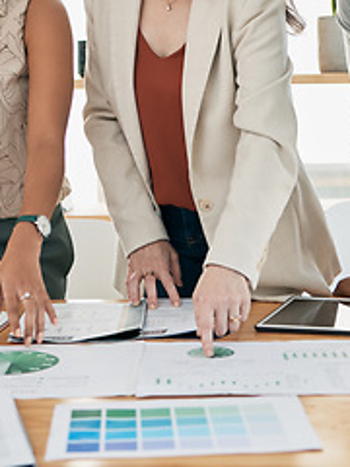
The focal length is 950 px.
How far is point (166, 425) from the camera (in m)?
0.917
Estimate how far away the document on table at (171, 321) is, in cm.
143.8
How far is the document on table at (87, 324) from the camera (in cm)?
145.6
